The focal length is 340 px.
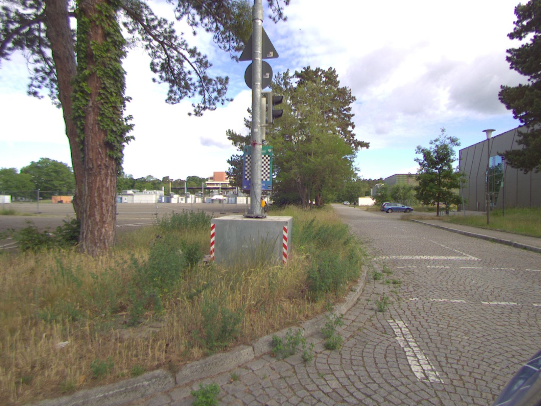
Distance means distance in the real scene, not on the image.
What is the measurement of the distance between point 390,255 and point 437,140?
26.2 metres

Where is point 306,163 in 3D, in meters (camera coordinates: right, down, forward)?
(3.63, -3.75, 33.56)

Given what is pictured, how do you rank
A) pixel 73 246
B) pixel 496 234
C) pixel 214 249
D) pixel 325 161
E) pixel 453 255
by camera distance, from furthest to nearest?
pixel 325 161
pixel 496 234
pixel 453 255
pixel 73 246
pixel 214 249

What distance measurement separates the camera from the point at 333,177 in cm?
3627

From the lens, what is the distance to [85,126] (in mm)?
6442

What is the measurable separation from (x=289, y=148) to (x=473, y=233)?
22123mm

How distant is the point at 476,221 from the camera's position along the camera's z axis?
70.7 ft

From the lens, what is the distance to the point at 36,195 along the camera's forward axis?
99.4 feet

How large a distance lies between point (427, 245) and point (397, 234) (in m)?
4.01

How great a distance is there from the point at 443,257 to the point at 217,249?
634cm

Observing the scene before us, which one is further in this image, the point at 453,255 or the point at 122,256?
the point at 453,255

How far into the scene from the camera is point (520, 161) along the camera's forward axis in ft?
71.5

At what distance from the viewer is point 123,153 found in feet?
22.4

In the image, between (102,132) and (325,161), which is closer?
(102,132)

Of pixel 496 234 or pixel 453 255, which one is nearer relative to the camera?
pixel 453 255

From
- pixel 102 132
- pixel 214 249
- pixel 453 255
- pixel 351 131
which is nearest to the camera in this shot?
pixel 214 249

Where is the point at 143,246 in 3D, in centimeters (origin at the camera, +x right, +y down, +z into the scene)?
(-268, 88, 704)

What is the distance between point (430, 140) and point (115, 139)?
31185mm

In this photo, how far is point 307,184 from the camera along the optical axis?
37484mm

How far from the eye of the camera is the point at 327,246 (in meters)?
7.56

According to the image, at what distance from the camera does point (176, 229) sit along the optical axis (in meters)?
9.89

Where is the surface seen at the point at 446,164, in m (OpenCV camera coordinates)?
(15.75, -3.33, 30.39)

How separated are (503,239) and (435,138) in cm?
2015
